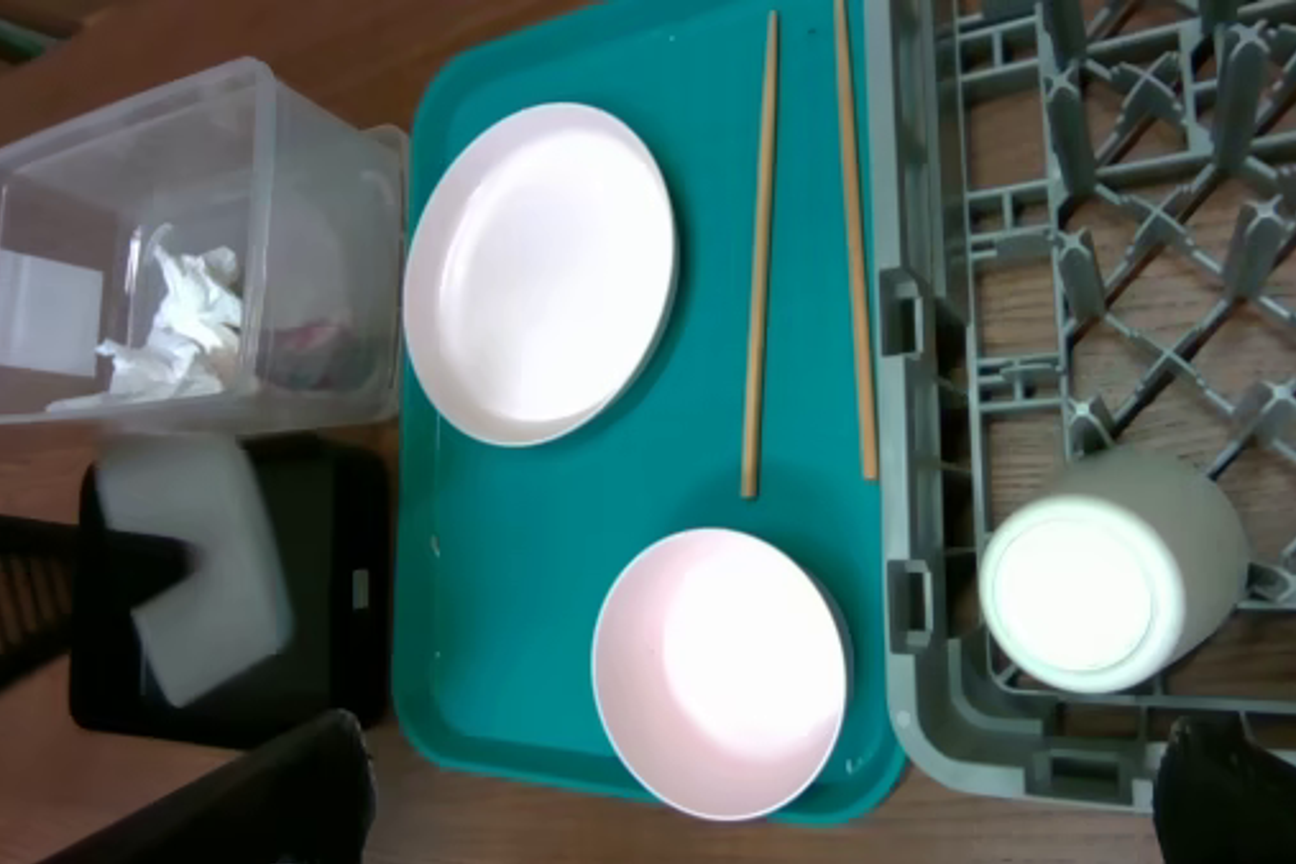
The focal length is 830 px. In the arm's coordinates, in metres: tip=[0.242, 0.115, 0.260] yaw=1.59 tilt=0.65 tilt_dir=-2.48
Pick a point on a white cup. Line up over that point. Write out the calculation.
White cup: pixel (1115, 563)
Where the gripper would land: (992, 619)
Error right in the image ≈ 0.034 m
Error up in the image ≈ 0.017 m
Image right, in the arm's axes = (cos(yaw), sin(yaw)) = (cos(1.59), sin(1.59)) = (-0.019, 1.000)
Image up, in the arm's axes = (-sin(yaw), cos(yaw)) = (-1.000, -0.019)
Move = error right × image right + error up × image up = 0.034 × (-0.019, 1.000) + 0.017 × (-1.000, -0.019) = (-0.018, 0.034) m
New position = tip + move = (0.242, 0.115) + (-0.018, 0.034) = (0.224, 0.149) m
Distance to move = √((-0.018)² + 0.034²) = 0.038 m
Lined up before moving (within 0.02 m)? 0.038 ≥ 0.02, so no
